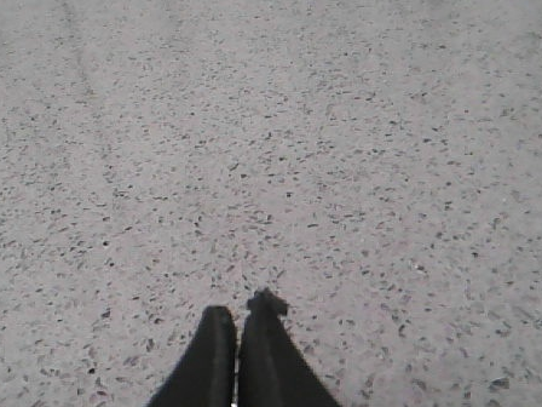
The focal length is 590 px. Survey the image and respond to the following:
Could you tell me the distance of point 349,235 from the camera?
199 mm

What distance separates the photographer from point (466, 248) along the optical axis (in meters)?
0.188

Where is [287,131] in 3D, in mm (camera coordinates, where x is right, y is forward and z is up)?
(7, 252, 31)

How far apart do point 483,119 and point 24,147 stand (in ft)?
0.653

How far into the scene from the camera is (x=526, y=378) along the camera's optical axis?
0.500 ft

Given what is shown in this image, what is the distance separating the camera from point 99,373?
0.546 ft

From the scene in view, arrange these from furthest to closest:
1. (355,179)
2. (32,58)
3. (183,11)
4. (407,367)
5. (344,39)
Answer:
(183,11), (32,58), (344,39), (355,179), (407,367)

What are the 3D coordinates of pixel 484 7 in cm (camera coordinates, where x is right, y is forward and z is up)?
(11.5, 32.7, 10.6)

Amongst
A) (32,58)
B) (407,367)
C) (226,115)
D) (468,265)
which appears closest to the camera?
(407,367)

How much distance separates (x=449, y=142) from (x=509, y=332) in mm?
90

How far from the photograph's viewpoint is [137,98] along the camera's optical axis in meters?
0.293

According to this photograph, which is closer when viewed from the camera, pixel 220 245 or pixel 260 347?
pixel 260 347

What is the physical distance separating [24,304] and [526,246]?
0.157m

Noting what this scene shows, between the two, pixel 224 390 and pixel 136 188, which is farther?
pixel 136 188

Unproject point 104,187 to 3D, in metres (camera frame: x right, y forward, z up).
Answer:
(-0.067, 0.236, 0.007)

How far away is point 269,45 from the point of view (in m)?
0.324

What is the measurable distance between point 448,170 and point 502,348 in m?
0.077

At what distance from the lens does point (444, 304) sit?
0.172 meters

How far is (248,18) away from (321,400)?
12.22 inches

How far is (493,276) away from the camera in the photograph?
0.178 metres

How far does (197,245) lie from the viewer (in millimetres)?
203

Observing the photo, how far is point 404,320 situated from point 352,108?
0.117 metres

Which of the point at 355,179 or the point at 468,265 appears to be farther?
the point at 355,179
